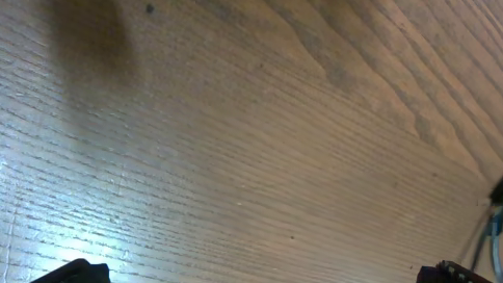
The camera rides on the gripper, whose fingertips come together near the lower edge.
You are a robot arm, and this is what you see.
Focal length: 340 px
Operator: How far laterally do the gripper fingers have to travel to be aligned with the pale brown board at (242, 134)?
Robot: left by 1.1 cm
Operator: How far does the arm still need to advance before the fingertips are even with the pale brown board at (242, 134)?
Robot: approximately 9.5 cm
